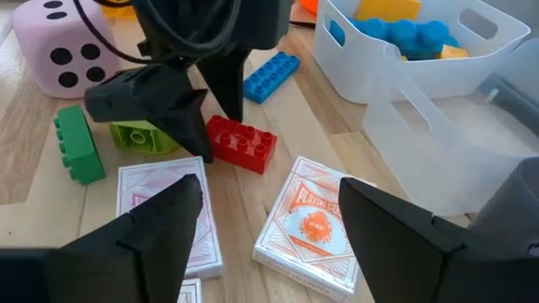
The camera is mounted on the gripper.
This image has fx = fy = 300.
quick one: does the green block at pixel (81, 162) move right or left to get to the red block at pixel (243, 144)?
A. right
B. left
-> A
Which is closer to the gripper's fingertips, the small yellow block at pixel (388, 4) or the blue block at pixel (263, 83)?
A. the small yellow block
B. the blue block
-> B
Take the red block at pixel (243, 144) as the reference point: in the frame, is the blue block at pixel (263, 83) up or down from it?
A. down
B. up
-> B
If the small yellow block at pixel (388, 4) were slid to the green block at pixel (81, 162), which way would it move in the image, down or up?
A. up
B. down
-> B
Does sliding the green block at pixel (81, 162) across to the small yellow block at pixel (388, 4) bring it closer to the camera or take it farther from the camera?
A. closer
B. farther
-> B
